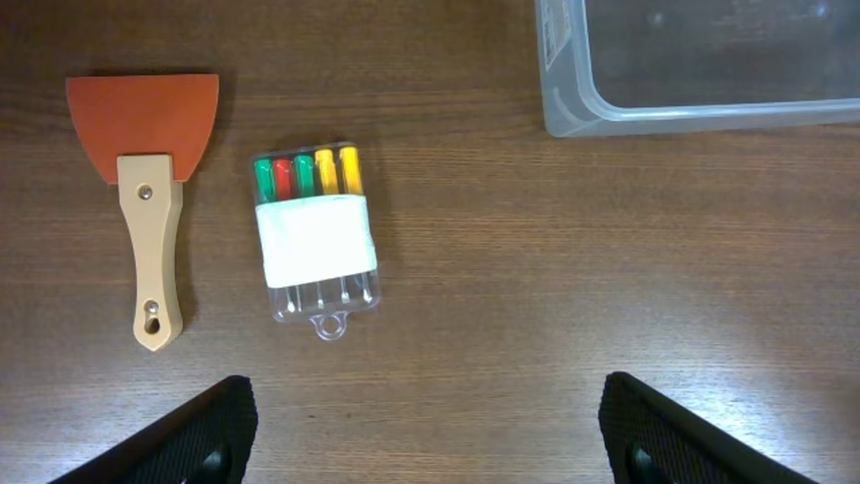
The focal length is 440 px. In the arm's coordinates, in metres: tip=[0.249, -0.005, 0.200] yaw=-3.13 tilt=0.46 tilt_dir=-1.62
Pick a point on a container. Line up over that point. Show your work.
Container: pixel (699, 118)
Spot straight below the gripper: (420, 292)
Offset right in the picture ~ 0.150 m
Offset up in the picture ~ 0.102 m
Picture right, in the arm's axes = (cos(yaw), sin(yaw)) = (cos(-3.13), sin(-3.13)) = (-1.000, -0.012)
Picture up, in the arm's axes = (-sin(yaw), cos(yaw)) = (0.012, -1.000)
Move = offset right * picture right + offset up * picture up = 0.150 * (-1.000, -0.012) + 0.102 * (0.012, -1.000) = (-0.149, -0.104) m
Goal = tip + move = (0.249, -0.005) + (-0.149, -0.104) = (0.100, -0.109) m
Distance to move = sqrt((-0.149)**2 + (-0.104)**2) = 0.182 m
Lined up already (within 0.02 m)? 0.182 >= 0.02, so no
